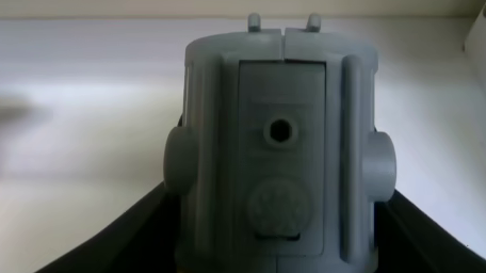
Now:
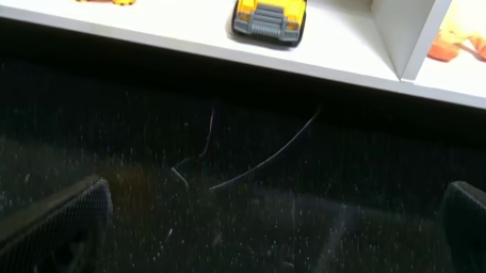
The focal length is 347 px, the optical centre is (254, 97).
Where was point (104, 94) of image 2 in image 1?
out of view
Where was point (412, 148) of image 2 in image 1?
out of view
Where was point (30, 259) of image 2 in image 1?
on the gripper
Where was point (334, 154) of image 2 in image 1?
out of view
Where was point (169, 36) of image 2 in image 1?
out of view
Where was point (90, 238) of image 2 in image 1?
on the gripper
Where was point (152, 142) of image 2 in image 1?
out of view
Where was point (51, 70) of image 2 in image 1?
out of view
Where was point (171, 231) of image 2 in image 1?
out of view
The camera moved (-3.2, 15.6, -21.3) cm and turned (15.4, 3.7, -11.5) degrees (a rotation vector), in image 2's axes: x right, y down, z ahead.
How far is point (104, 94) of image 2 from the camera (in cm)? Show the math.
Same point in image 1: out of view, so can't triangulate
Estimated depth ≈ 36.5 cm
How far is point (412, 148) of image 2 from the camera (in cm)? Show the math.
Same point in image 1: out of view, so can't triangulate
Estimated depth ≈ 37.1 cm
